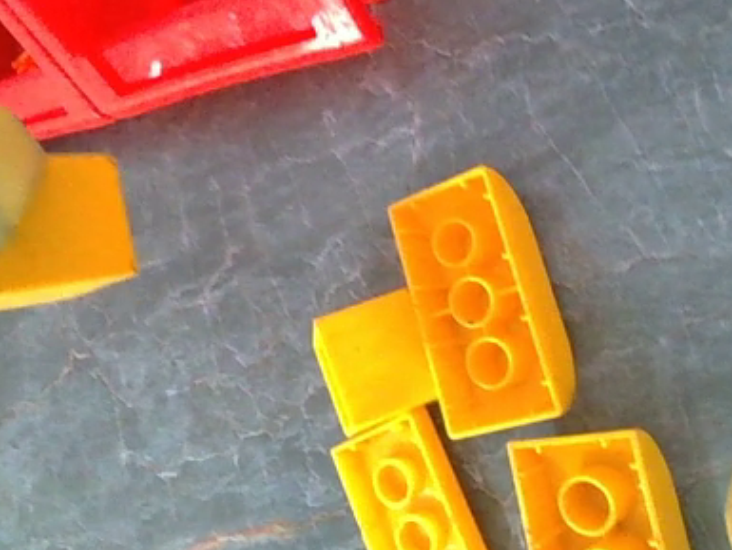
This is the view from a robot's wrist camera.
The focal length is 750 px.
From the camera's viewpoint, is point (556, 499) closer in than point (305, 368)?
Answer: Yes
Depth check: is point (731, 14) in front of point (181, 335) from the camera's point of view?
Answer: Yes
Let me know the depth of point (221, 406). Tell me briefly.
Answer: Point (221, 406) appears at a camera distance of 10.9in.
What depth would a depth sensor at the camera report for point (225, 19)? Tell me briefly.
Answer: Point (225, 19) lies at roughly 8.6in from the camera.
